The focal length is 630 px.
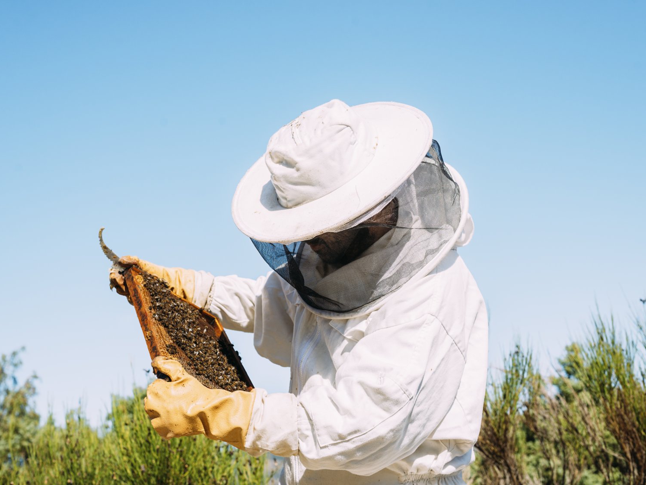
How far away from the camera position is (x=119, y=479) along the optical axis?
5707mm

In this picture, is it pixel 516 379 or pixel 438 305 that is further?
pixel 516 379

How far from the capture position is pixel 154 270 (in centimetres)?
350

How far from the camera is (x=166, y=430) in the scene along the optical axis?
8.01ft

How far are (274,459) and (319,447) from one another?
5409 millimetres

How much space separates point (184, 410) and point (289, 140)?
1145 mm

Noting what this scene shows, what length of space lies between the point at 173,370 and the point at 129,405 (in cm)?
504

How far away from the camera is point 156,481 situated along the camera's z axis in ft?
17.9

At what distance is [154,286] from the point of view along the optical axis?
322cm

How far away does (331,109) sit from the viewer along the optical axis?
2.64m

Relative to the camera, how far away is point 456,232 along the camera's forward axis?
2694mm

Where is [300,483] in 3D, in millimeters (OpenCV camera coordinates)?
(-97, 1062, 2793)

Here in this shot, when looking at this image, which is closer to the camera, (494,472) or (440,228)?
(440,228)

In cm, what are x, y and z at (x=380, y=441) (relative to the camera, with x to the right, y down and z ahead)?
(20, 71, 225)

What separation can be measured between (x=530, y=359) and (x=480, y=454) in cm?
152

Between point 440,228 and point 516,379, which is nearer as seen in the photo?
point 440,228

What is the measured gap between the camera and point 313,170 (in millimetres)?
2515

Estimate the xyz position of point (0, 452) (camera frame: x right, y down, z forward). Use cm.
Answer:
(-756, 491, 1476)

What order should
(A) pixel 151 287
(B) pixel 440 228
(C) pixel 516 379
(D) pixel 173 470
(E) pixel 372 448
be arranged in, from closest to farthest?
1. (E) pixel 372 448
2. (B) pixel 440 228
3. (A) pixel 151 287
4. (D) pixel 173 470
5. (C) pixel 516 379

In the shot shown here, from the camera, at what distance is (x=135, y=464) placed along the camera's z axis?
551 cm

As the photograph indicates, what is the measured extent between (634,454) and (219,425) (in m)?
5.77

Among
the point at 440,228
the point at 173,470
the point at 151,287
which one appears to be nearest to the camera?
the point at 440,228

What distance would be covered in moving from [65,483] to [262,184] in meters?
4.49
